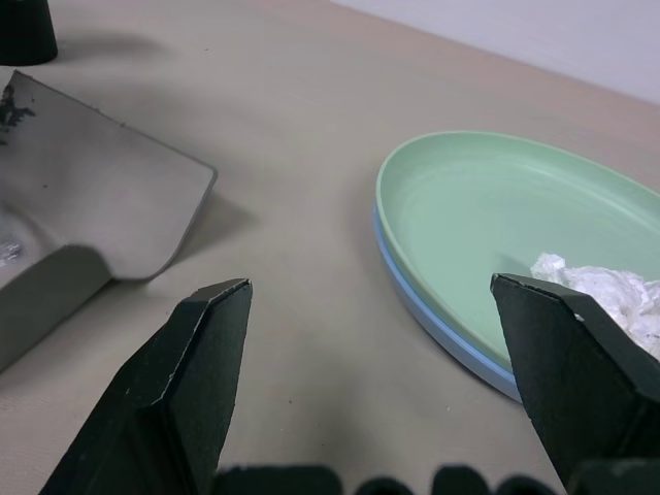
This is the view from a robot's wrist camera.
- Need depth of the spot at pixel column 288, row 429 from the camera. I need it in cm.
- Approximately 13.9 cm.
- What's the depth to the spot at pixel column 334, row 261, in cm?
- 20.4 cm, roughly.
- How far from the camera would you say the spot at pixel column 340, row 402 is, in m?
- About 0.149 m from the camera.
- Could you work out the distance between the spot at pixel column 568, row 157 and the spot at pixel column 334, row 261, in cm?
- It's about 18.1 cm.
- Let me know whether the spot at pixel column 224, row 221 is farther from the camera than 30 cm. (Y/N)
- N
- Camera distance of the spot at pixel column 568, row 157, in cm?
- Around 26.5 cm.
